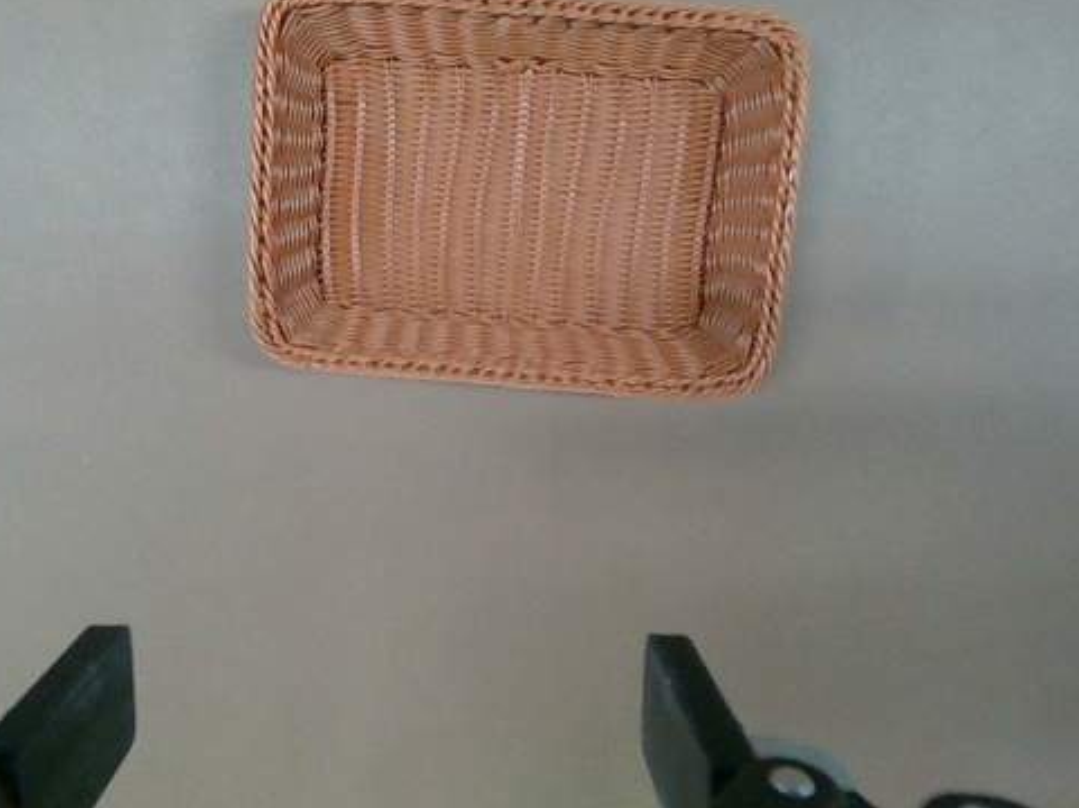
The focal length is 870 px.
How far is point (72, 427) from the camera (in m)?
0.64
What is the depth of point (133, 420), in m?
0.64
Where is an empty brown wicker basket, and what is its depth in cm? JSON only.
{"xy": [528, 3], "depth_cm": 53.2}
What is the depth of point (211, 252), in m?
0.62
